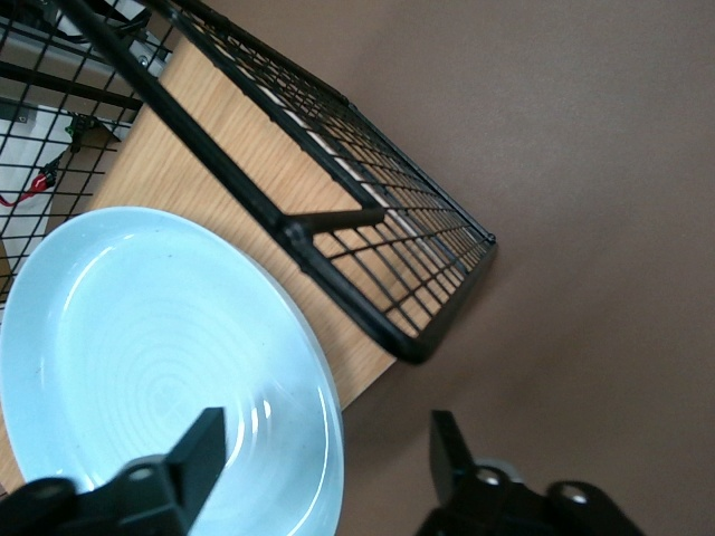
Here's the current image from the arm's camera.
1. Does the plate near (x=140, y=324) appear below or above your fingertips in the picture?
Above
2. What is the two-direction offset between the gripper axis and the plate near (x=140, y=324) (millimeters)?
90 left / 30 up
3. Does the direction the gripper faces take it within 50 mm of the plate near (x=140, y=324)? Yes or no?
No
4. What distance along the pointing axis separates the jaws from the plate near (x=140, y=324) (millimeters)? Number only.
39
